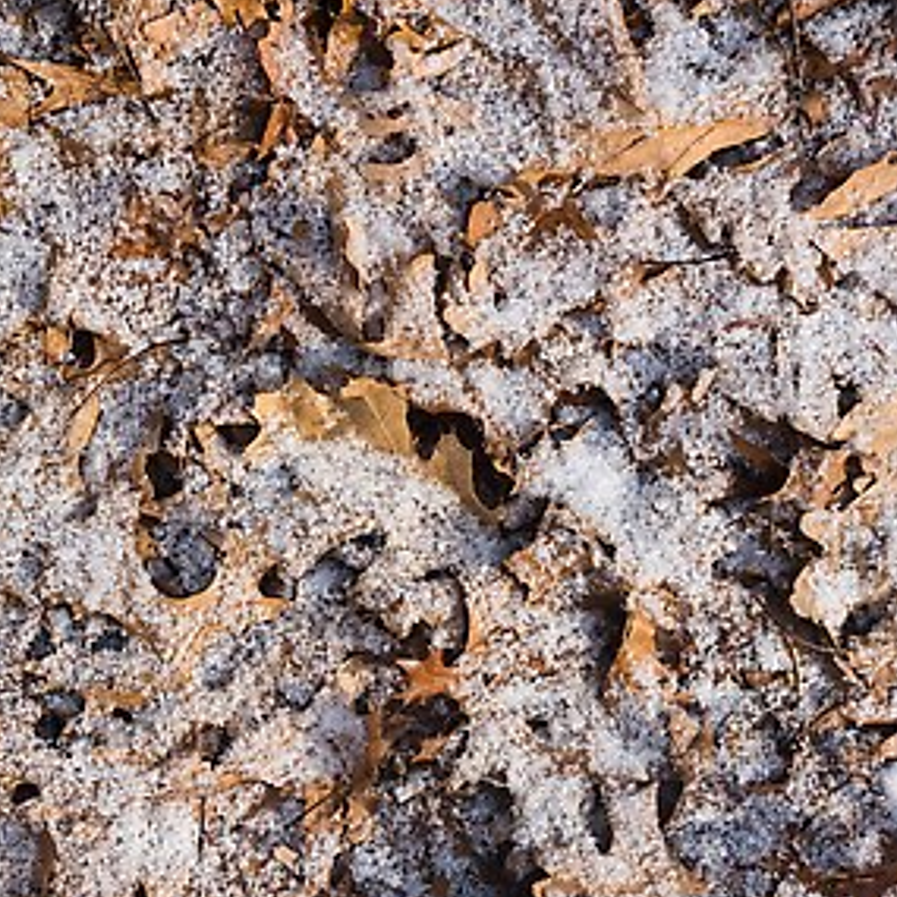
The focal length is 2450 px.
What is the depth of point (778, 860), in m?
1.375
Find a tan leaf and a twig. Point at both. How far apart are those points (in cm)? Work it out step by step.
Tan leaf: pixel (671, 146), depth ≈ 138.0 cm
Twig: pixel (794, 33), depth ≈ 138.6 cm
Gap across the image ≈ 9.6 cm
Depth gap = 138.6 − 138.0 = 0.6 cm
Straight-line distance = √(gap across the image² + depth gap²) = √(9.6² + 0.6²) = 9.6 cm
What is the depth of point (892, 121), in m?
1.382
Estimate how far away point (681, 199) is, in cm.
138.1
